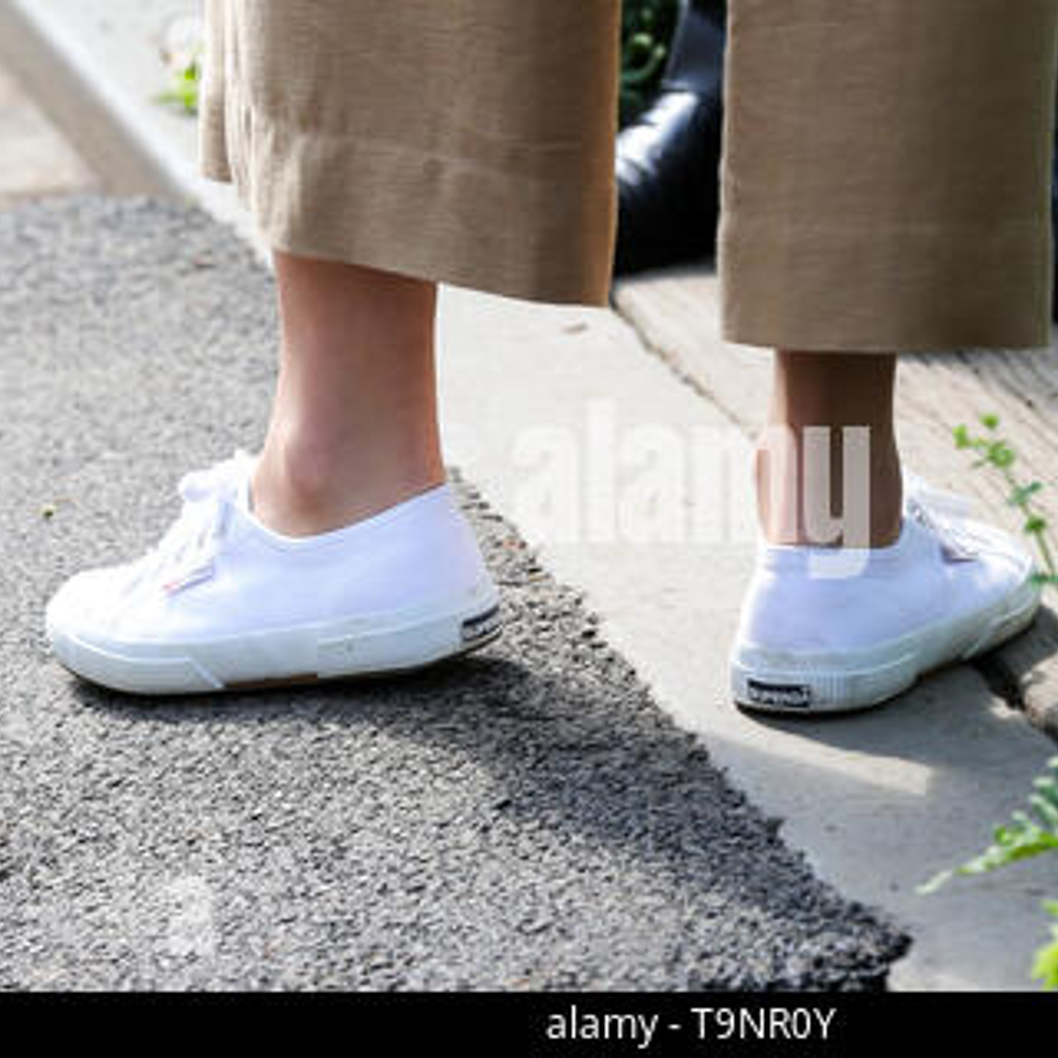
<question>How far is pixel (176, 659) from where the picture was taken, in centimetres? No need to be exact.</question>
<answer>around 192 centimetres</answer>
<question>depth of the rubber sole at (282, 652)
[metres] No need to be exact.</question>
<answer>around 1.92 metres</answer>
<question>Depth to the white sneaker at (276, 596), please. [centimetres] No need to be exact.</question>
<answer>around 192 centimetres</answer>
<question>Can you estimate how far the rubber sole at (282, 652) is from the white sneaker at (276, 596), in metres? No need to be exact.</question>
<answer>around 0.03 metres</answer>
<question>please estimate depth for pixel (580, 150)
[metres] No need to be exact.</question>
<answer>around 1.77 metres</answer>
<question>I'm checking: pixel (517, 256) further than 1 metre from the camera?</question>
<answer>yes</answer>
